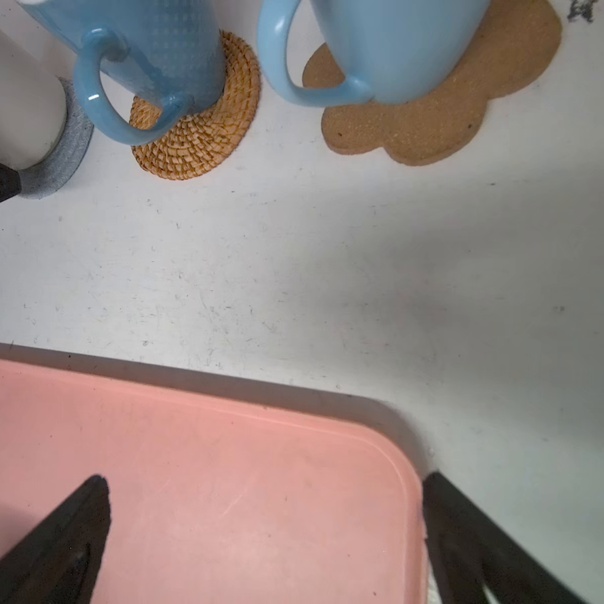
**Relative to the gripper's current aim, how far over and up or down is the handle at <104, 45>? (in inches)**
Move the gripper 3.0 in to the left and 4.6 in up.

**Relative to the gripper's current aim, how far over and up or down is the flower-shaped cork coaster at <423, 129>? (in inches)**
Move the gripper 3.3 in to the right and 3.3 in up.

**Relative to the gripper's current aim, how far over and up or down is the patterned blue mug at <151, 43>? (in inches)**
Move the gripper 2.3 in to the left and 4.7 in up.

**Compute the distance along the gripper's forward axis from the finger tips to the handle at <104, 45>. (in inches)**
Looks like 5.0 in.

